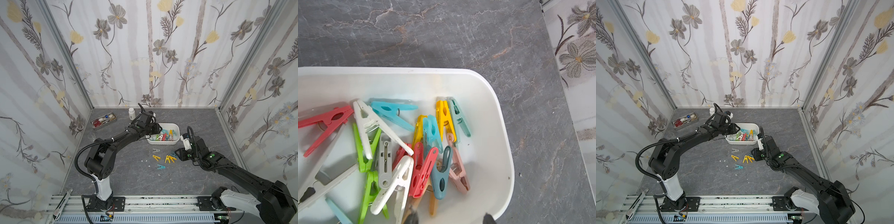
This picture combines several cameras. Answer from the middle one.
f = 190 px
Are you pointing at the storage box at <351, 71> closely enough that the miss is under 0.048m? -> No.
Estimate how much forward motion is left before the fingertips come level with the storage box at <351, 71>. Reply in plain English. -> 0.08m.
